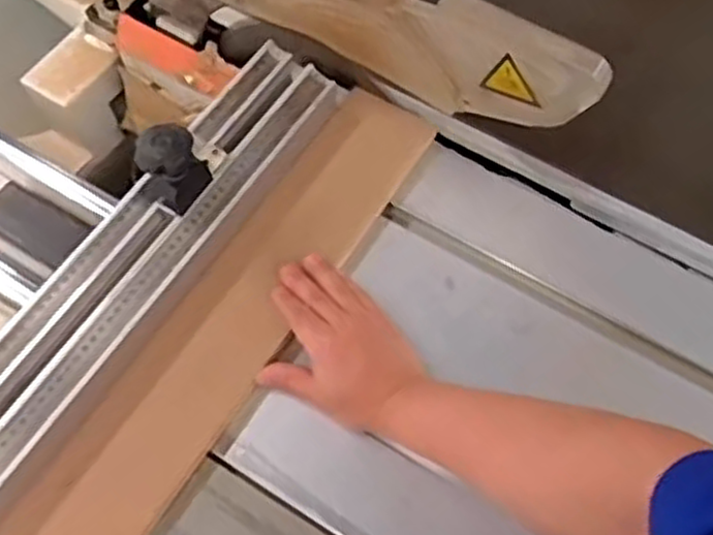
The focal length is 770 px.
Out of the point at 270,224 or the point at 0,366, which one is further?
the point at 270,224

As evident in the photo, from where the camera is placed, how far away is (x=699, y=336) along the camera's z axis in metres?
0.687

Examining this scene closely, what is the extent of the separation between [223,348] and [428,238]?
0.222 meters

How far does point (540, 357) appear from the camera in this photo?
692 millimetres

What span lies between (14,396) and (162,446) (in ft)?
0.399

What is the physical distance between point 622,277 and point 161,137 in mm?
437

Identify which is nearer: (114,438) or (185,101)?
(114,438)

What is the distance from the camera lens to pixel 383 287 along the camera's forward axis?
28.54 inches

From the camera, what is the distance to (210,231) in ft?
2.307

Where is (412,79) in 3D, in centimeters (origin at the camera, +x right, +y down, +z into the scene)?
(5.4, -18.1, 72.8)

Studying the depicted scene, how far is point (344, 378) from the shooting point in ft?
2.057

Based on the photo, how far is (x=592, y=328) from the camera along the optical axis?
70.0cm

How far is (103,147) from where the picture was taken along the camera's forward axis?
108.8 cm

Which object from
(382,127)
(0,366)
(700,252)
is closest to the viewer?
(0,366)

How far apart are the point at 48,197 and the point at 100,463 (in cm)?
38.0

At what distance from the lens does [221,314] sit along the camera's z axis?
0.692 meters

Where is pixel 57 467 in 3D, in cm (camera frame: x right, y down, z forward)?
(-23.4, 15.7, 63.1)

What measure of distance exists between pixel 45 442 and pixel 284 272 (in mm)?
235

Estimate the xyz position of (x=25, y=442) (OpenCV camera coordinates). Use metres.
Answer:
(-0.257, 0.136, 0.626)

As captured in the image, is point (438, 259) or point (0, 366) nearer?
point (0, 366)

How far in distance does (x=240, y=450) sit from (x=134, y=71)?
21.76 inches

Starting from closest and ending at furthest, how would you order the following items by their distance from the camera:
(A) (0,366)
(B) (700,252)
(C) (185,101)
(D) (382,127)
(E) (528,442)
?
1. (E) (528,442)
2. (A) (0,366)
3. (B) (700,252)
4. (D) (382,127)
5. (C) (185,101)

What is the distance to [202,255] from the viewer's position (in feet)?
2.315
